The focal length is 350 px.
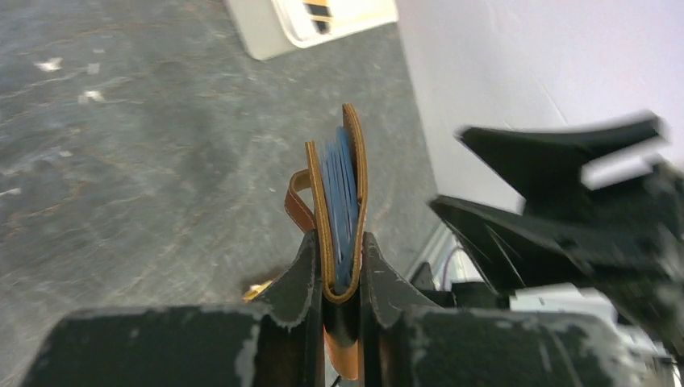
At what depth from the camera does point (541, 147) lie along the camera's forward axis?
0.243 metres

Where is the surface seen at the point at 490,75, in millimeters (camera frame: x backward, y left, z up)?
(-653, -268, 224)

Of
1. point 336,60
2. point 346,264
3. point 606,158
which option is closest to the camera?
point 346,264

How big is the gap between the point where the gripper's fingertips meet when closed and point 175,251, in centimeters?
16.0

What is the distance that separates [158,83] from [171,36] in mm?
42

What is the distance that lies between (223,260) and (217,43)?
188mm

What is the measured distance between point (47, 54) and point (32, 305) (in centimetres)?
14.1

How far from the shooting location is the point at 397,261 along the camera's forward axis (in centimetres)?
54.8

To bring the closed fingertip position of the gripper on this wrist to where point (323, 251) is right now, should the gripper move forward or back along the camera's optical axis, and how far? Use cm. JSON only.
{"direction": "back", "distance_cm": 4.1}

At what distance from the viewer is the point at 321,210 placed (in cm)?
12.1

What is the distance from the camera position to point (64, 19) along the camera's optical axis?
0.209 metres

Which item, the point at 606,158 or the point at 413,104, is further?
the point at 413,104

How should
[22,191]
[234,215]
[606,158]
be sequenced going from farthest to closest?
1. [234,215]
2. [606,158]
3. [22,191]

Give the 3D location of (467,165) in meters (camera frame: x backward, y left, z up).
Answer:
(-0.733, -0.252, 0.061)

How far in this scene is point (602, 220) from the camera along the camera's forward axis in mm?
213

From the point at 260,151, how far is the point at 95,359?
312 millimetres

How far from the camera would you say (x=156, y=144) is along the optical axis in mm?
248

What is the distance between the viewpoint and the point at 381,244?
509 mm

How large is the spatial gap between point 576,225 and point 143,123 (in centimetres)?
30.0

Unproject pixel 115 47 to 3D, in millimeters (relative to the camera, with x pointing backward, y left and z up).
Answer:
(-231, 155, 98)

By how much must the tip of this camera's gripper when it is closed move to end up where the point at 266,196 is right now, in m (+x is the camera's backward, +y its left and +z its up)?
(-0.183, 0.075, 0.017)

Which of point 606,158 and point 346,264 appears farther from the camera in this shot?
point 606,158

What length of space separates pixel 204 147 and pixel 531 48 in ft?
1.935

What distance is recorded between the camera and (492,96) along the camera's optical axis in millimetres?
664

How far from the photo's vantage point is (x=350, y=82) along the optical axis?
49.1cm

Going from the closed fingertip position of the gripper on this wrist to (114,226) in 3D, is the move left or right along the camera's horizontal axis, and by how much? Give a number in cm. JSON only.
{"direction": "left", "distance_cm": 14.5}

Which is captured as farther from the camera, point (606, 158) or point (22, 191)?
point (606, 158)
